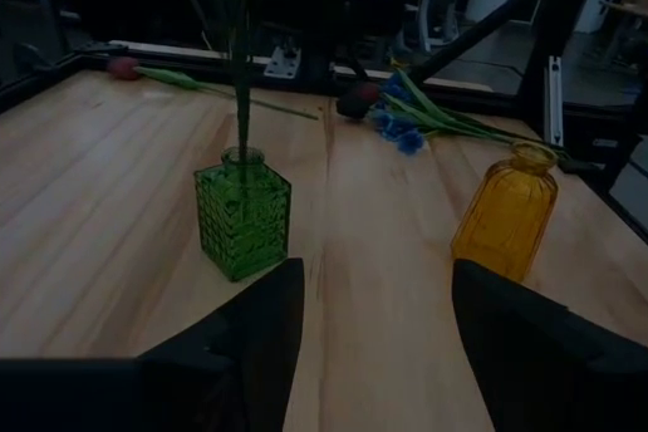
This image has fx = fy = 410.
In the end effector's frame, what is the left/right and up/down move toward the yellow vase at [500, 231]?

In gripper coordinates, pointing the fingers straight at the yellow vase at [500, 231] calls for a shift of 10.9 centimetres right and 6.8 centimetres down.

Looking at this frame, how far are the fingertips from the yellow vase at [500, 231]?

The fingertips are 23.3 centimetres from the yellow vase at [500, 231].

